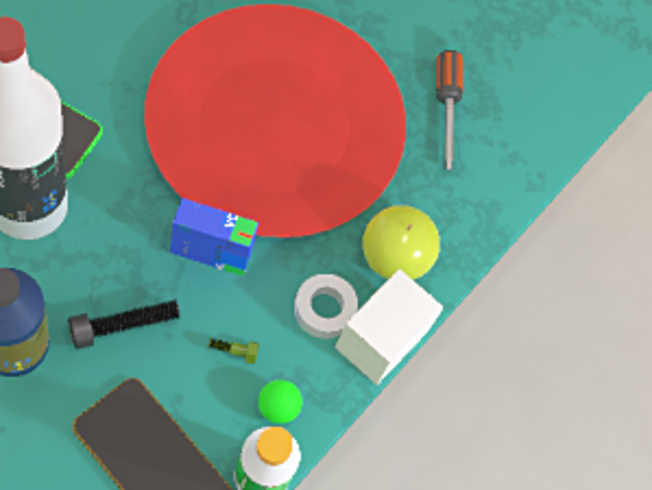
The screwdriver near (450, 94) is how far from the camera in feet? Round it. 4
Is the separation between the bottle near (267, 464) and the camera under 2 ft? no
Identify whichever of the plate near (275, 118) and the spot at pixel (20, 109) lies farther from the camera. plate near (275, 118)
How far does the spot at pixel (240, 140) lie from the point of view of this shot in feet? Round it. 4
